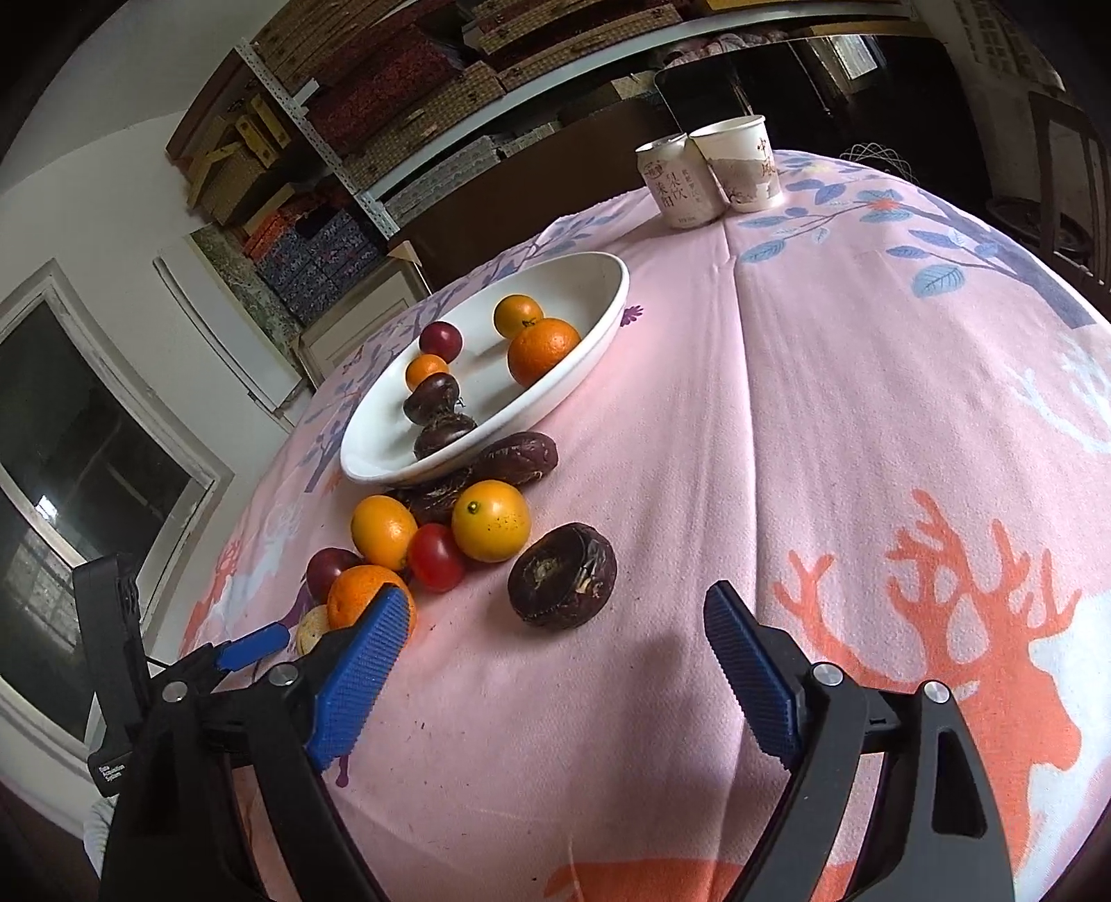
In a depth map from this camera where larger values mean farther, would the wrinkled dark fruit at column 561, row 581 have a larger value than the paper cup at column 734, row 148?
no
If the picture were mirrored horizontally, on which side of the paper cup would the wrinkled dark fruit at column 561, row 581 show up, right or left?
right
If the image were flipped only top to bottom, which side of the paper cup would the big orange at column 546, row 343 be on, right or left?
left
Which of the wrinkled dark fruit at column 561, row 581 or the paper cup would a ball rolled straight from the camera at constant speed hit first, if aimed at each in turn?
the wrinkled dark fruit
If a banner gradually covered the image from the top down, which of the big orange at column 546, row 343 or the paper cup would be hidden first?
the paper cup
